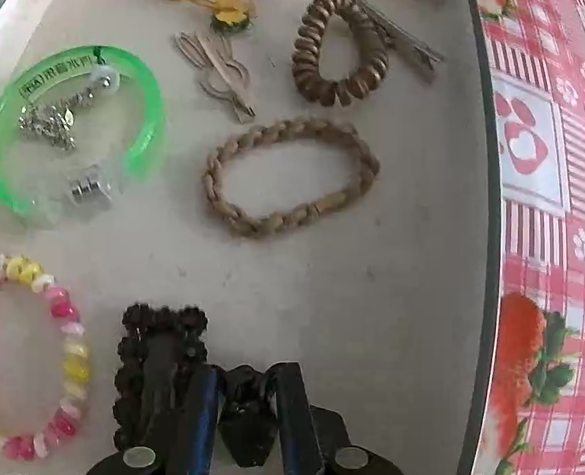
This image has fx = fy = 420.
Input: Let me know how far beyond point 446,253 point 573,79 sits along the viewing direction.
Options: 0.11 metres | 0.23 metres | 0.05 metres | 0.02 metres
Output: 0.05 metres
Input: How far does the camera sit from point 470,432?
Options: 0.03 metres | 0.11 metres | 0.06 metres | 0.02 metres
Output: 0.11 metres
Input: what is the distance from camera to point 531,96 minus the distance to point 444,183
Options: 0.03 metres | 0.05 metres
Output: 0.03 metres
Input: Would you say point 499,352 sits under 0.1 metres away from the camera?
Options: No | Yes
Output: No
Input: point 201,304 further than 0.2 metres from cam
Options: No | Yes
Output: No
